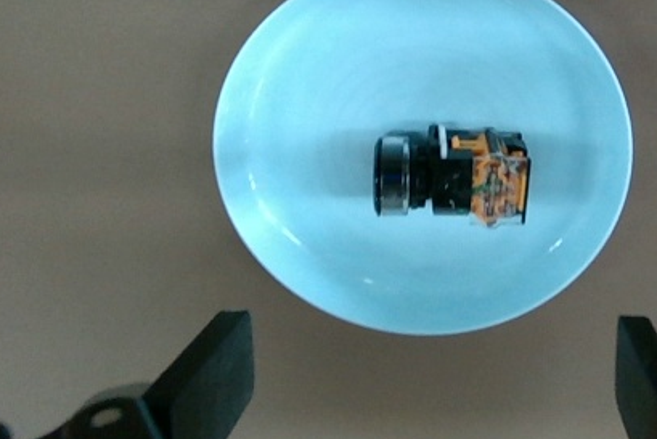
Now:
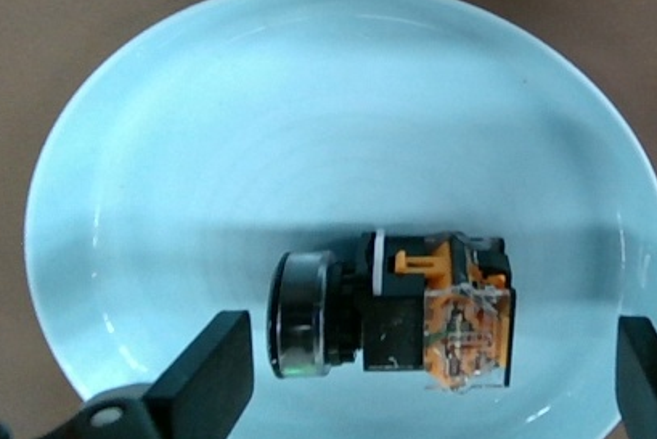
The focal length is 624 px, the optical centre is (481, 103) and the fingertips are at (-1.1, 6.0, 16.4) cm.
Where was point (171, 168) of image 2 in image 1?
[301, 80]
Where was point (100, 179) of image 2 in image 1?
[256, 89]
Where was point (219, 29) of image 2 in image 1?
out of view
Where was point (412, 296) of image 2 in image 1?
[465, 159]
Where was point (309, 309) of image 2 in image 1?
[399, 171]
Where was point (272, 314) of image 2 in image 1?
[376, 172]
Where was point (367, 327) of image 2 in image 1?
[436, 180]
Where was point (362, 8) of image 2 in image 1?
out of view
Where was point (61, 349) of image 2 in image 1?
[228, 200]
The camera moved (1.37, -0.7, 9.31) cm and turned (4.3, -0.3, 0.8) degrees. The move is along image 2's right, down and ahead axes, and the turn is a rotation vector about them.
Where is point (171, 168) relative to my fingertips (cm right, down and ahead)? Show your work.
In image 1: (301, 80)
Lens distortion: small
Corrected for the turn = (301, 80) rotated by (-4.3, 0.3, -0.8) degrees = (305, 129)
Parallax in x = 305 - 171 = 134 px
Pixels from centre = 305 - 481 = -176 px
Depth = (focal length * move right - pixels from centre * move ahead) / parallax = (624 * 1.37 - (-176) * 9.31) / 134 = (854.88 - (-1638.56)) / 134 = 2493.44 / 134 = 18.6 cm
Right of the camera = (x - centre x) * depth / focal length = (171 - 481) * 18.6 / 624 = -9.2 cm
Down from the camera = (y - centre y) * depth / focal length = (168 - 103) * 18.6 / 624 = 1.9 cm
Offset = (right, down, depth) - fingertips = (-9.2, 1.9, 18.6) - (-1.1, 6.0, 16.4) = (-8.1, -4.1, 2.2) cm
If I closed now, would that point be between the fingertips? no
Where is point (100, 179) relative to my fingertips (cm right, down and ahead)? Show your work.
In image 1: (256, 89)
Lens distortion: small
Corrected for the turn = (256, 89) rotated by (-4.3, 0.3, -0.8) degrees = (260, 139)
Parallax in x = 260 - 100 = 160 px
Pixels from centre = 260 - 481 = -221 px
Depth = (focal length * move right - pixels from centre * move ahead) / parallax = (624 * 1.37 - (-221) * 9.31) / 160 = (854.88 - (-2057.51)) / 160 = 2912.39 / 160 = 18.2 cm
Right of the camera = (x - centre x) * depth / focal length = (100 - 481) * 18.2 / 624 = -11.1 cm
Down from the camera = (y - centre y) * depth / focal length = (179 - 103) * 18.2 / 624 = 2.2 cm
Offset = (right, down, depth) - fingertips = (-11.1, 2.2, 18.2) - (-1.1, 6.0, 16.4) = (-10.0, -3.8, 1.8) cm
If I closed now, would that point be between the fingertips? no
